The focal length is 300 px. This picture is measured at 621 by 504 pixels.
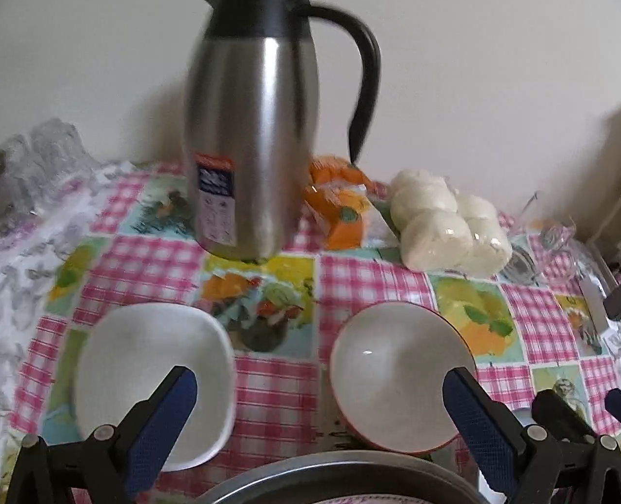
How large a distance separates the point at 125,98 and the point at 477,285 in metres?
0.57

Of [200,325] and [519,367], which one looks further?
[519,367]

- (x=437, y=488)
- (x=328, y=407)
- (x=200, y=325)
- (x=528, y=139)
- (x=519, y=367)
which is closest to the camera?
(x=437, y=488)

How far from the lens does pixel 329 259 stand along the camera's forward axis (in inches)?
12.58

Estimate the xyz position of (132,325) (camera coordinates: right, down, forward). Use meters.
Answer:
(-0.126, 0.048, 0.180)

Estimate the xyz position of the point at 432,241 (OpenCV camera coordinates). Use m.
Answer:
(0.123, -0.013, 0.286)

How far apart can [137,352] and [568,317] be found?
535 millimetres

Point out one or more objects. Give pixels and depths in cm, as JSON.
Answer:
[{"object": "steel pan", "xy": [319, 474], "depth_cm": 12.8}]

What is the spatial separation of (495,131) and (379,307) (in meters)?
0.39

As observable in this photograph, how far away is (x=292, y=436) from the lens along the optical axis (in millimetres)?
193

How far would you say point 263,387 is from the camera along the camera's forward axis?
8.54 inches

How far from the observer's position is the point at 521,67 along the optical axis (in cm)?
31.2

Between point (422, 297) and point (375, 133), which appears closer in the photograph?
point (422, 297)

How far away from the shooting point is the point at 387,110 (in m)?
0.39

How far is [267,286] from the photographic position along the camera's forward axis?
0.28m

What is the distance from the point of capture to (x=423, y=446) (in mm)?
146

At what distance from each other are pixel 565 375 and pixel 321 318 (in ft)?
1.06

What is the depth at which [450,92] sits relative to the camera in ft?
1.19
